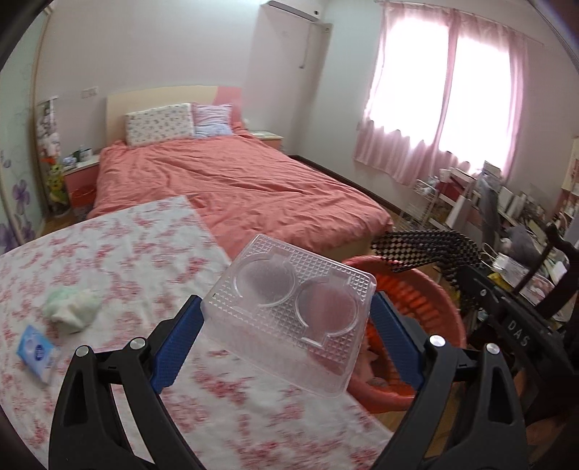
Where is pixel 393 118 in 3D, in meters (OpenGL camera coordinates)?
(1.159, 1.311, -2.032)

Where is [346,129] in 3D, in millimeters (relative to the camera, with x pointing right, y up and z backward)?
(740, 1369, -2564)

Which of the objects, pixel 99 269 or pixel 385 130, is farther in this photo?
pixel 385 130

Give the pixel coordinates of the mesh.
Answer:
(427, 250)

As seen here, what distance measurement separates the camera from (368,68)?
2.013 m

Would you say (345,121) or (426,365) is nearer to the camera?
(426,365)

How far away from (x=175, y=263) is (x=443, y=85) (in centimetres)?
255.1

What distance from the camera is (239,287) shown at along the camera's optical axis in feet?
0.386

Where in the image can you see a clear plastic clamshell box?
[290, 315]

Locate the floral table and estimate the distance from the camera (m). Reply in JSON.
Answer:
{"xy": [119, 253], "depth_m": 0.280}

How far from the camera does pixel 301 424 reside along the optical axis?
0.501 ft

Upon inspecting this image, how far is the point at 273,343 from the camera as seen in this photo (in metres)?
0.099

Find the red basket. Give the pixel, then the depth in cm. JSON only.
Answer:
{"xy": [416, 300], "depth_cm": 38.5}

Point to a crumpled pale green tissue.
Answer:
(71, 307)

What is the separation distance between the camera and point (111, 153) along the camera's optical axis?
132.1 centimetres

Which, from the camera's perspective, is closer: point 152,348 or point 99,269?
point 152,348

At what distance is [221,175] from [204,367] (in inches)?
47.72

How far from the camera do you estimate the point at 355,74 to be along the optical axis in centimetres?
217.7

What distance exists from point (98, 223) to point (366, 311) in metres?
0.474

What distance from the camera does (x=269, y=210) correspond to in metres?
0.939

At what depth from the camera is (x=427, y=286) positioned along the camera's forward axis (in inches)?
14.27

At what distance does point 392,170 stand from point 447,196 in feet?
2.755

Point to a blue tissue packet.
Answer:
(36, 353)
